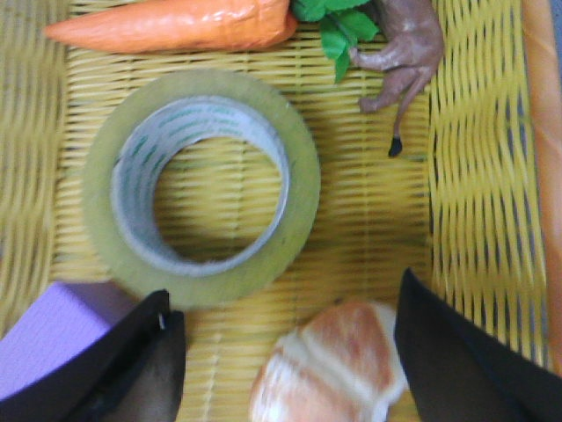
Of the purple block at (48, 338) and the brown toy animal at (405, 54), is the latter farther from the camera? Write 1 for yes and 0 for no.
1

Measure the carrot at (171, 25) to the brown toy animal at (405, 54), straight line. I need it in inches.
Roughly 5.0 in.

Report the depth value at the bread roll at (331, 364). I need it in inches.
Roughly 7.4 in.

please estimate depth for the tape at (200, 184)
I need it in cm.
Roughly 25.2 cm.

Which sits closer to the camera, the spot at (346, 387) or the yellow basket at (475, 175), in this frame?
The spot at (346, 387).

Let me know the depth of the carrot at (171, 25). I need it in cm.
Roughly 23.5 cm.

